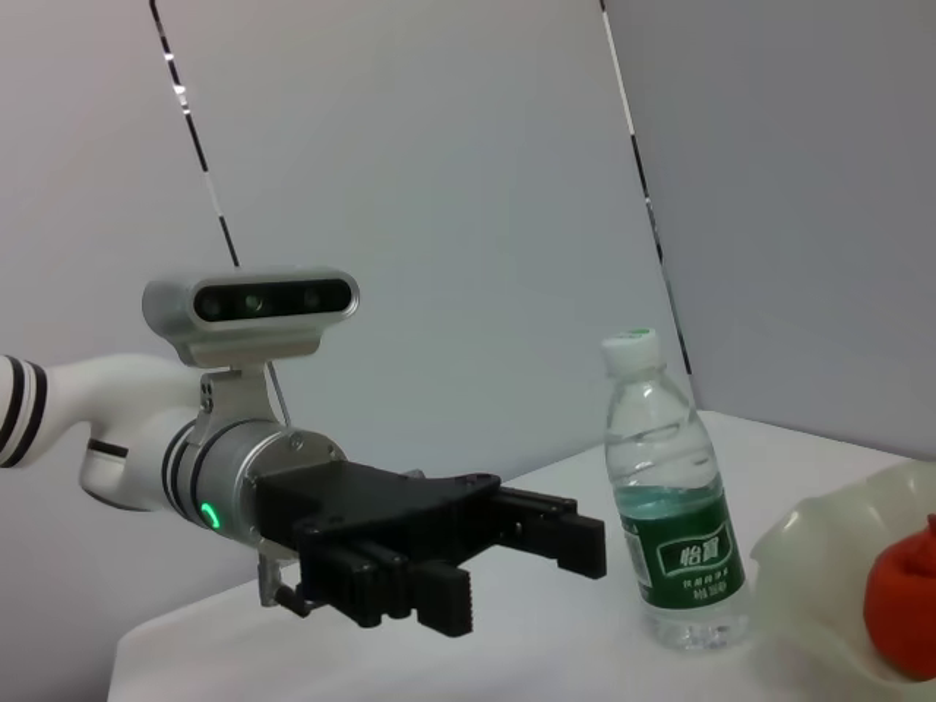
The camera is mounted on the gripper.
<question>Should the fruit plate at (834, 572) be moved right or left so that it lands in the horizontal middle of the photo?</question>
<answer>left</answer>
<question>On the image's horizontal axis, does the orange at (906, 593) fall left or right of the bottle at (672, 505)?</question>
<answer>right</answer>
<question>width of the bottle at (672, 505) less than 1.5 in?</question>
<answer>no</answer>
